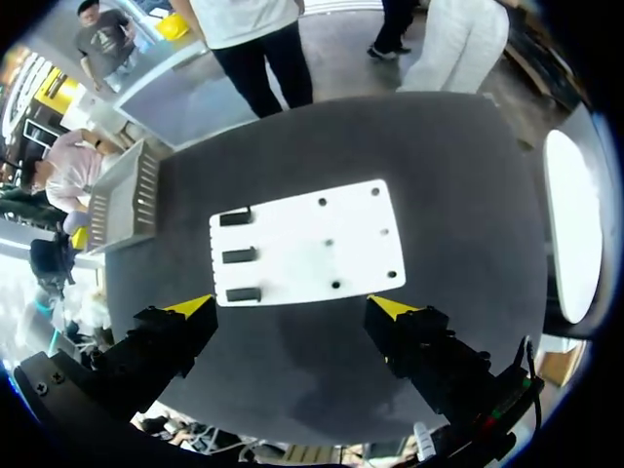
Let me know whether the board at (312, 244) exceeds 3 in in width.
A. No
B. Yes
B

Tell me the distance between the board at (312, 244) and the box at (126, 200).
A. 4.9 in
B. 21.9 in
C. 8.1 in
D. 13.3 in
B

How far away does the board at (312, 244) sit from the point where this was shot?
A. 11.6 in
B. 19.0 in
A

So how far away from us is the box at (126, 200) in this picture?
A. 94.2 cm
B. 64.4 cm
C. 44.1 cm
C

